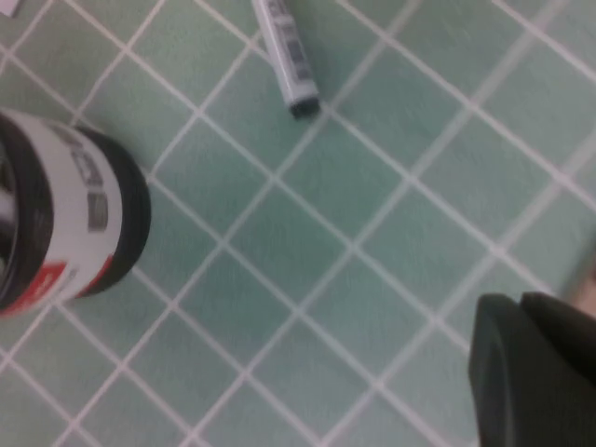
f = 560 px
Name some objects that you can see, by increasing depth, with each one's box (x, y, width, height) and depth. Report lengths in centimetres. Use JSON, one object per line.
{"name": "black and white can", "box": [0, 109, 151, 206], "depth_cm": 21.3}
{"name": "white marker", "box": [252, 0, 67, 118], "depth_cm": 26.1}

